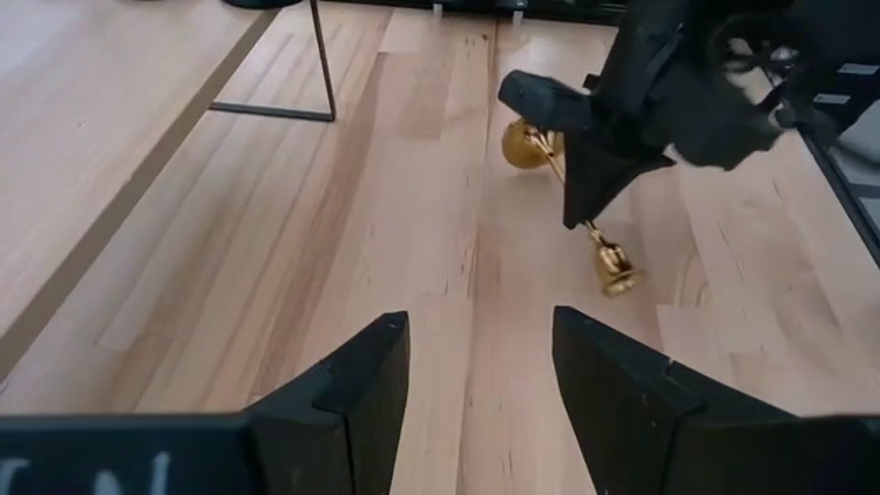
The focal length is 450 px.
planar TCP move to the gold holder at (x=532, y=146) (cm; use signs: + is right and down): 6.5, -1.0
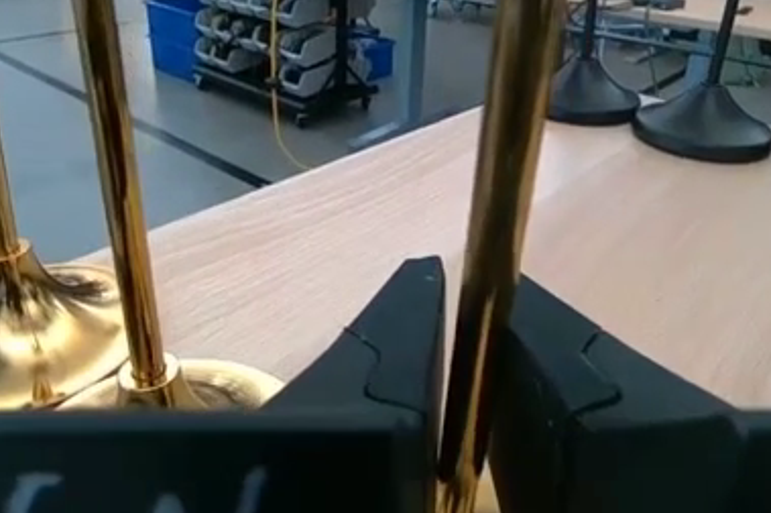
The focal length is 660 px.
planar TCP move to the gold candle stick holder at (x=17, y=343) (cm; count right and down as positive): -10.0, 3.6
